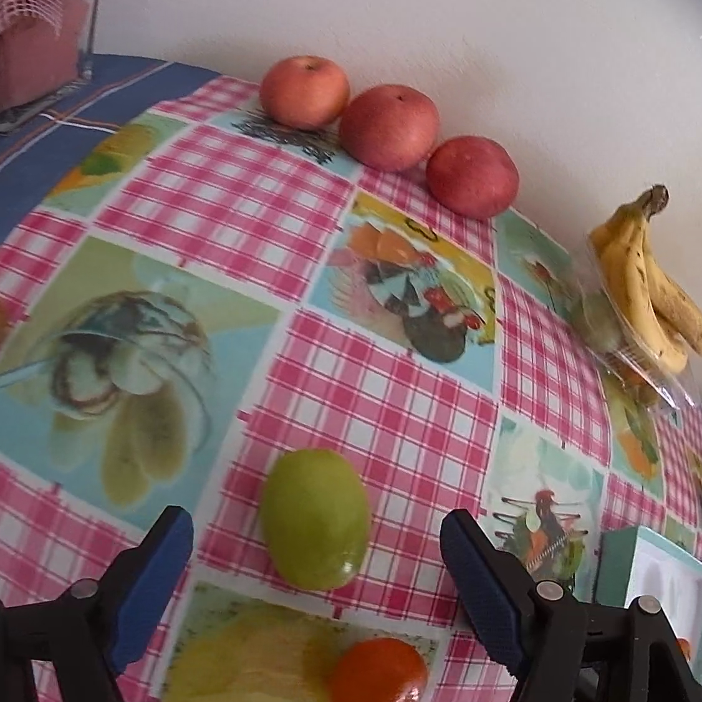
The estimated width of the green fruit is 0.038 metres.
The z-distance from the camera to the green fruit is 0.117 metres.
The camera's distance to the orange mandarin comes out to 0.105 metres.
